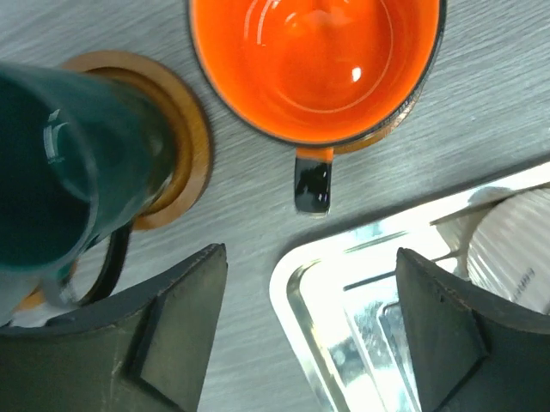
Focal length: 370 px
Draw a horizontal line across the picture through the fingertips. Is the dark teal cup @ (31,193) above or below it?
above

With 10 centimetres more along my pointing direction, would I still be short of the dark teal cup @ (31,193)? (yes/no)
no

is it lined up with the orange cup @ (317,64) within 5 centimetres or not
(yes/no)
yes

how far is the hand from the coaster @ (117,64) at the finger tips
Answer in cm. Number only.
16.2

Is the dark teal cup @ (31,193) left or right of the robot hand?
left

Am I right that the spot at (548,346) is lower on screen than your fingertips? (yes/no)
yes

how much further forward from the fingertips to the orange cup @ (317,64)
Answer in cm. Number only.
11.4

